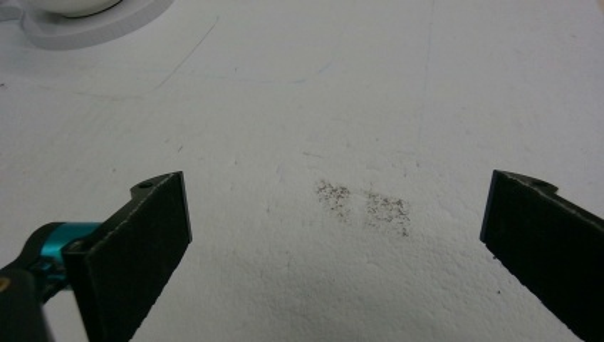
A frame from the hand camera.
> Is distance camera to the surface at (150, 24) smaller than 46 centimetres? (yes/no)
yes
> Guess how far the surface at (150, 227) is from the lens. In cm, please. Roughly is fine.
about 8 centimetres
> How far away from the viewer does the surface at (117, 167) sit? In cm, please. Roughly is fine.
about 20 centimetres
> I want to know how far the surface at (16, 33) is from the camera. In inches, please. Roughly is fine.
about 14 inches
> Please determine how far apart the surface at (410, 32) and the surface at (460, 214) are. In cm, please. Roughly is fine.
about 17 centimetres
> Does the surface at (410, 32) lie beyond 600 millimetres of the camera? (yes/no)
no
